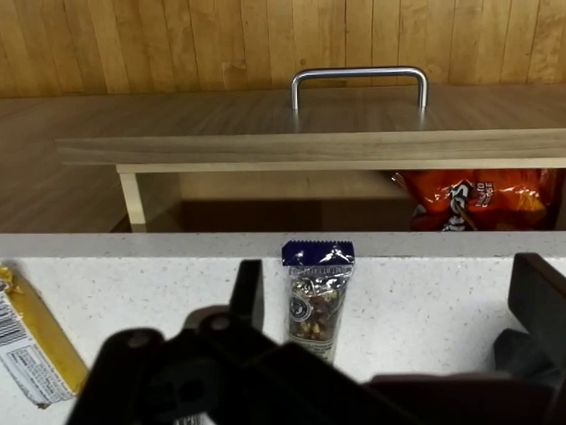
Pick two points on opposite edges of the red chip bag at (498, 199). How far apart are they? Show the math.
Physical span ~ 11.8 cm
Opposite edges: (415, 201), (558, 199)
Span in pixels = sqrt((558 - 415)**2 + (201 - 199)**2) = 143 px
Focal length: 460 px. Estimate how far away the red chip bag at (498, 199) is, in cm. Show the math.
Distance from the camera = focal length * physical span / span in pixels = 460 * 11.8 / 143 = 38.0 cm
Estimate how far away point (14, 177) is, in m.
0.56
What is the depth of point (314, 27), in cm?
102.7
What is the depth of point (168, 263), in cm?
31.0
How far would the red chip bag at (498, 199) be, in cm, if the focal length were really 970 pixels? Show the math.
Distance from the camera = focal length * physical span / span in pixels = 970 * 11.8 / 143 = 80.0 cm
